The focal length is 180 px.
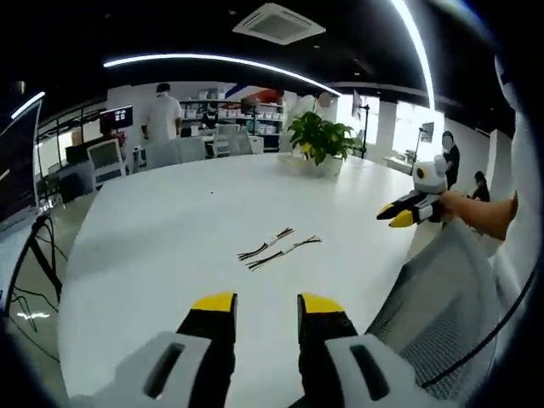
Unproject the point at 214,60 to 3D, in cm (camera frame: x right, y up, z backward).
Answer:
(-141.4, 363.4, -330.2)

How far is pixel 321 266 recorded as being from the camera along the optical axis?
0.316 metres

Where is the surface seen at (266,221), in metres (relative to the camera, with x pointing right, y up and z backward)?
(-0.015, -0.045, -0.450)

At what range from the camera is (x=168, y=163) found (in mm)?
1149

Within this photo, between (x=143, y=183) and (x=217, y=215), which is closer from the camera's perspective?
(x=217, y=215)

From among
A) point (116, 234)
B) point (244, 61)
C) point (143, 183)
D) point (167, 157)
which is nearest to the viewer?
point (116, 234)

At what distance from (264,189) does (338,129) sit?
18.65 inches

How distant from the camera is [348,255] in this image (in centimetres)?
34.5

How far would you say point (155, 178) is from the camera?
74.4 centimetres

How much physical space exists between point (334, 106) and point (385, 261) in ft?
19.243

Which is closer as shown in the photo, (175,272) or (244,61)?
(175,272)

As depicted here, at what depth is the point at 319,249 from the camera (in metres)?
0.362

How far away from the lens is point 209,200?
54.2 centimetres

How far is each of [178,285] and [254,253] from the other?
15.7 cm

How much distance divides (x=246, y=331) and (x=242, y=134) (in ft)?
10.259

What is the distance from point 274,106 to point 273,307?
591.4 centimetres

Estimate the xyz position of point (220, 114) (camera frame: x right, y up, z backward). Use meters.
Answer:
(-1.488, 2.641, -4.683)

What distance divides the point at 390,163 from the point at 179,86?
563.7 cm

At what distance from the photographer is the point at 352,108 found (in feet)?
5.815

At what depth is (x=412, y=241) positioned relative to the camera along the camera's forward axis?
1.316ft

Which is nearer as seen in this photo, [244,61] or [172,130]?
[172,130]

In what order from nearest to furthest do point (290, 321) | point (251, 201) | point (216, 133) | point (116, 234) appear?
point (290, 321)
point (116, 234)
point (251, 201)
point (216, 133)

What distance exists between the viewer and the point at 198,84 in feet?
13.355
